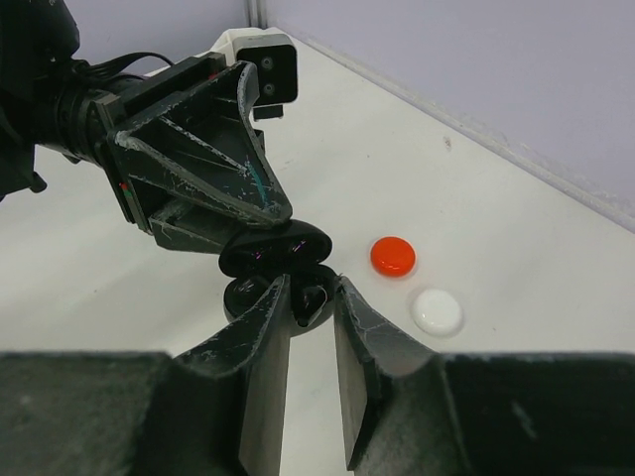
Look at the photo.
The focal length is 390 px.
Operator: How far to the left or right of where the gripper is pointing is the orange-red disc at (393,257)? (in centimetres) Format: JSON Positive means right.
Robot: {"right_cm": 8.5}
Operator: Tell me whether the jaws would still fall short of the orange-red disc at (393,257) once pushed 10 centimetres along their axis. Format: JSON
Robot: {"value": true}
